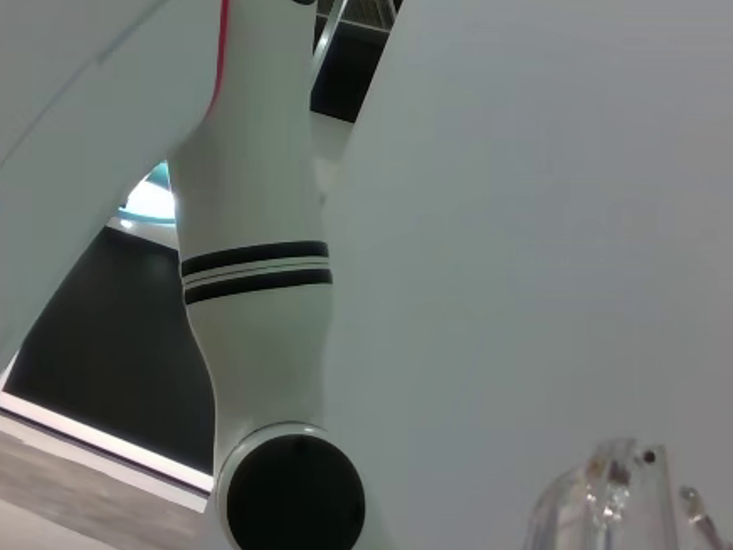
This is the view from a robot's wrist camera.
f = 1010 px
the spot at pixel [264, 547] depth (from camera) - 16 inches
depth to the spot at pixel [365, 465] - 30 inches
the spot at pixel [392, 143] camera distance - 32 inches
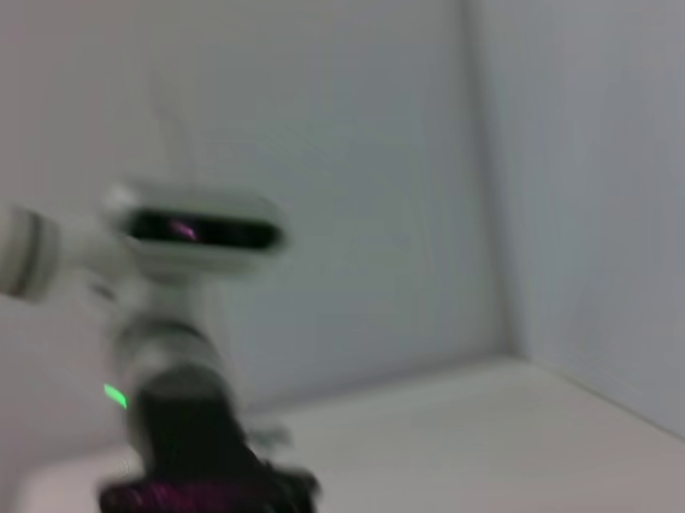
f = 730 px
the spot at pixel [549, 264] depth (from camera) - 32 inches
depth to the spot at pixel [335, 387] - 33 inches
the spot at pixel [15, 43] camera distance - 28 inches
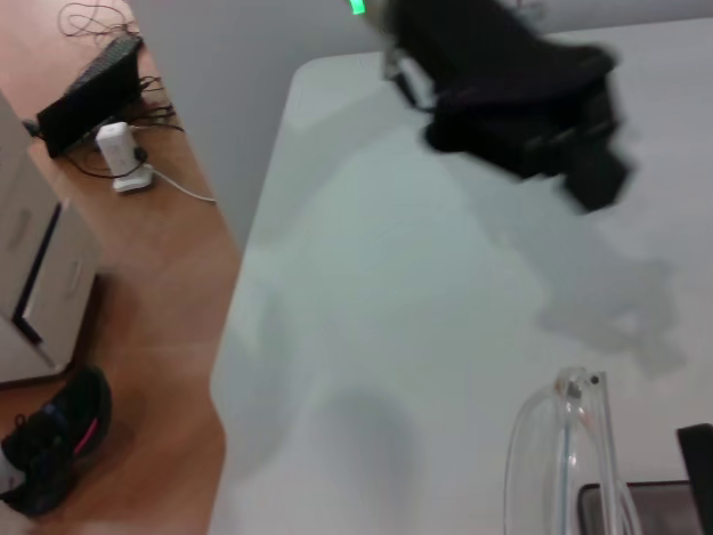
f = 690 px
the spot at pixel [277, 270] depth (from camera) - 21 inches
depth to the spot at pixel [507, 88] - 13 inches
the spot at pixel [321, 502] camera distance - 16 inches
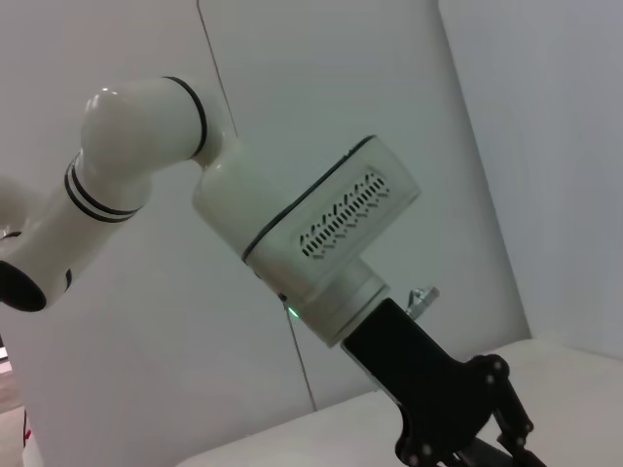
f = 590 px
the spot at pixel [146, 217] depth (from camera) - 33 inches
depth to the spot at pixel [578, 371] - 30 inches
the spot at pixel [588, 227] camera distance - 29 inches
